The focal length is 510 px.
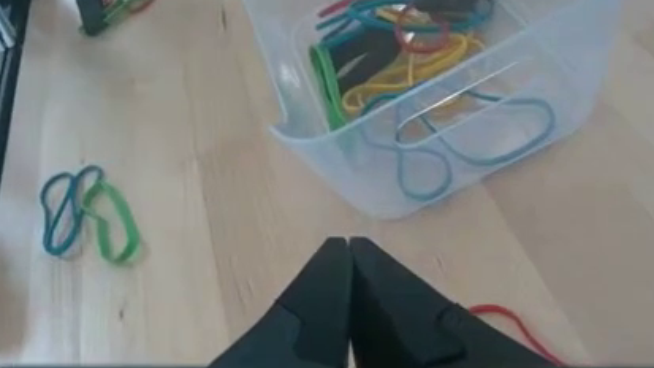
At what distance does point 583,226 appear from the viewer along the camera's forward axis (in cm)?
21.1

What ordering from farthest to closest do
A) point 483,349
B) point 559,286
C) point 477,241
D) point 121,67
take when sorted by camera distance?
point 121,67
point 477,241
point 559,286
point 483,349

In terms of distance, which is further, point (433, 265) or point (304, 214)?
point (304, 214)

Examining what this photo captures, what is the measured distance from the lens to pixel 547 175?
22.9 cm

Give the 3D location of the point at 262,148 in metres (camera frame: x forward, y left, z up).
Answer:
(0.308, 0.039, 0.021)

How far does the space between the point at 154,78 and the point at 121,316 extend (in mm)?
193

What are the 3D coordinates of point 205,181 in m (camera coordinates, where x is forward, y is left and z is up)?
(0.313, 0.075, 0.002)

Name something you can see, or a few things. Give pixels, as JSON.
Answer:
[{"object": "red band", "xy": [521, 327]}]

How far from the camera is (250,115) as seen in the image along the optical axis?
327mm

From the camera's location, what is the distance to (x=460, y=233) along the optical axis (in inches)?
9.08

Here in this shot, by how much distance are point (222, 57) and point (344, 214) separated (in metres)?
0.18

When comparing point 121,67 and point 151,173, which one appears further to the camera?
point 121,67

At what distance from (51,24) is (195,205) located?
36.4 centimetres

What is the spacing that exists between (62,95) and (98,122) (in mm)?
78

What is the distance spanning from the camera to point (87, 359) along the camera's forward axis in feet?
0.91

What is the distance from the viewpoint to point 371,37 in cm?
29.0

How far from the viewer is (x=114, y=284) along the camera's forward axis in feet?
0.98

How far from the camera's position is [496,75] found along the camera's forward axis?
0.610 ft
